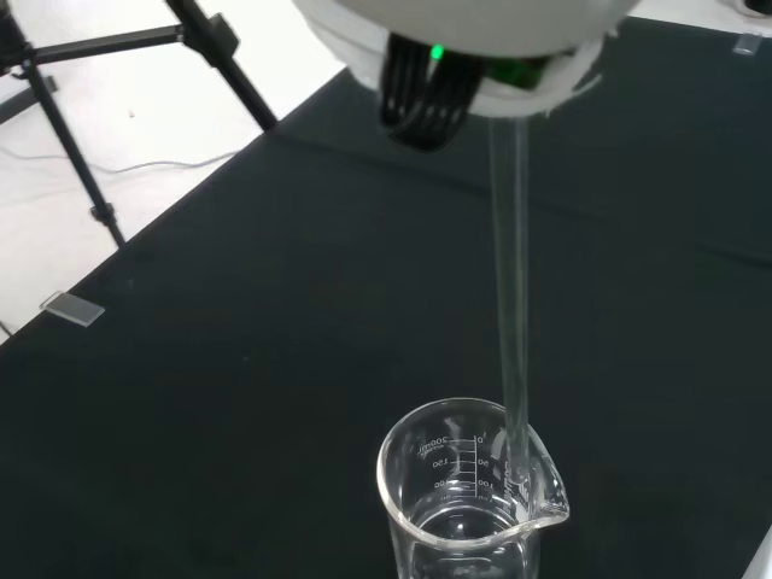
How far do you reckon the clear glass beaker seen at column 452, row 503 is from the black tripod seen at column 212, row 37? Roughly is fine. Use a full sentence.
The distance from the clear glass beaker seen at column 452, row 503 to the black tripod seen at column 212, row 37 is 46 cm.
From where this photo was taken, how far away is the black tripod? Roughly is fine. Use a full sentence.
The depth of the black tripod is 64 cm.
